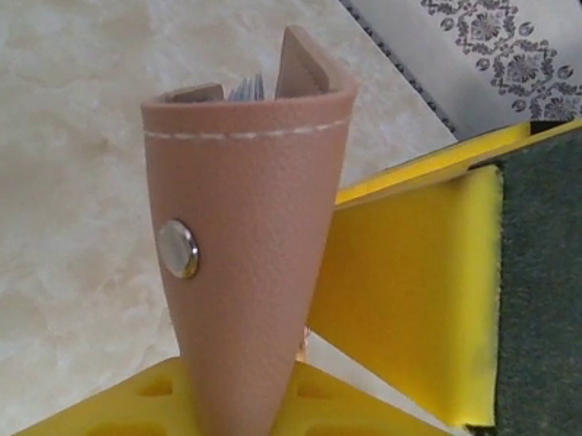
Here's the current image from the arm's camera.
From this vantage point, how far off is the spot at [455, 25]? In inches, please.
Maybe 25.6 in.

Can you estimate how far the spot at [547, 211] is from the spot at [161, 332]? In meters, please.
Approximately 0.255 m.

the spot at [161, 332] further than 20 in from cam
no

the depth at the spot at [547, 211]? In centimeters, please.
Looks like 7.4 cm.

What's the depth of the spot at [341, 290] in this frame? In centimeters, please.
Its depth is about 9.0 cm.

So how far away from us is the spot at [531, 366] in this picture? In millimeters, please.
The camera is 75 mm from the spot at [531, 366].

